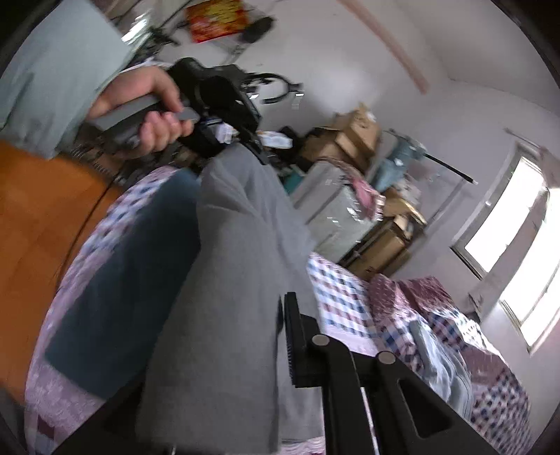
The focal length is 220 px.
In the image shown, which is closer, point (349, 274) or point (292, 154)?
point (349, 274)

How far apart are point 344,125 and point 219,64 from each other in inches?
39.01

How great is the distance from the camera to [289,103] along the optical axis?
1.349 meters

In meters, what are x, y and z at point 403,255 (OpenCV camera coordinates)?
(0.813, 0.081, 1.208)

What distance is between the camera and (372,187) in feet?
3.813

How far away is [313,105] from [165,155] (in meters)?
1.148

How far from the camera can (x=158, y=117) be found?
134 mm

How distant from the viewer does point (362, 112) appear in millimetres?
1166

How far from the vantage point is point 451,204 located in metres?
1.133

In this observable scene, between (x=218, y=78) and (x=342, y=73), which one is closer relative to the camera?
(x=218, y=78)

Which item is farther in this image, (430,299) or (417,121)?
(417,121)

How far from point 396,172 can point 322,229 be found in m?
0.671

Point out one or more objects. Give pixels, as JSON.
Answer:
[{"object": "bright window", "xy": [535, 274]}, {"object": "grey cloth", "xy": [224, 280]}, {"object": "teal cloth", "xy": [126, 266]}]

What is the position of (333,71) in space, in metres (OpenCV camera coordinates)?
(0.452, -1.353, 1.258)

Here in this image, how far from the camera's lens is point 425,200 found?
1.288 meters

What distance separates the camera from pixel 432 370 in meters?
0.387

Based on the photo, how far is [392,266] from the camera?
1.243 meters

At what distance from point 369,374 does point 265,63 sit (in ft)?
5.687
